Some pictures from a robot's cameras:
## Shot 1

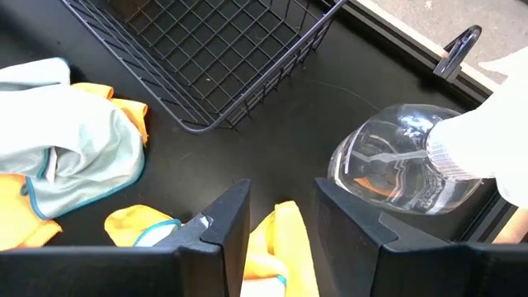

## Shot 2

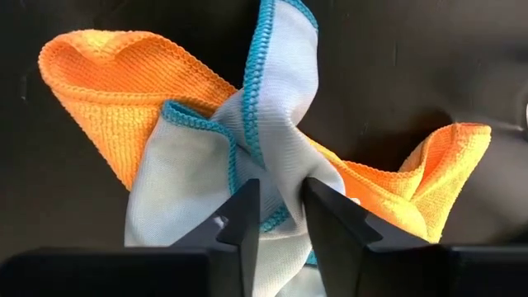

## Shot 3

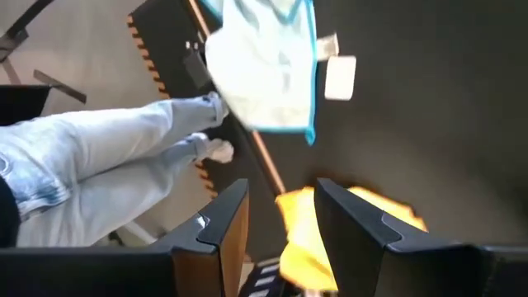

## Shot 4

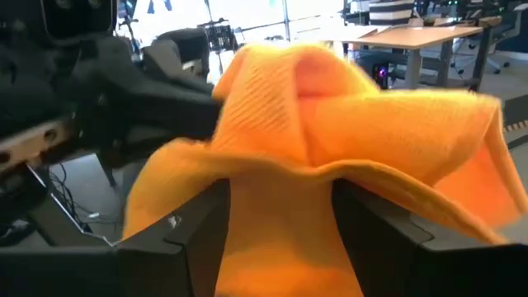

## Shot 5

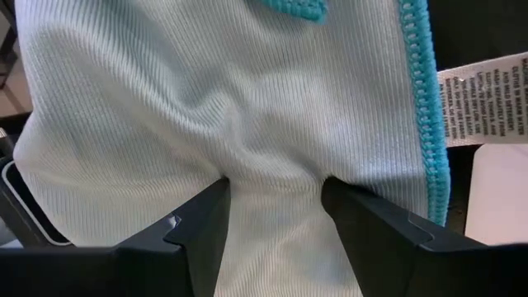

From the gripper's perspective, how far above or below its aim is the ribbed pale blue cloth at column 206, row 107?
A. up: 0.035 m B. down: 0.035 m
A. up: 0.035 m

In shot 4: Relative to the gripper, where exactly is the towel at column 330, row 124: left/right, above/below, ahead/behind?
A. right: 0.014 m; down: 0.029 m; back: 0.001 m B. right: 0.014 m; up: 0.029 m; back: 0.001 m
B. right: 0.014 m; up: 0.029 m; back: 0.001 m

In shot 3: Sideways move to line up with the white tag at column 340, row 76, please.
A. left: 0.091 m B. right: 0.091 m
B. right: 0.091 m

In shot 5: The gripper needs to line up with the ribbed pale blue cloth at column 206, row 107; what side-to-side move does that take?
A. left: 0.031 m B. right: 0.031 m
A. left: 0.031 m

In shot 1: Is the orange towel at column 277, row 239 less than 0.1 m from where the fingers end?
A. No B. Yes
A. No

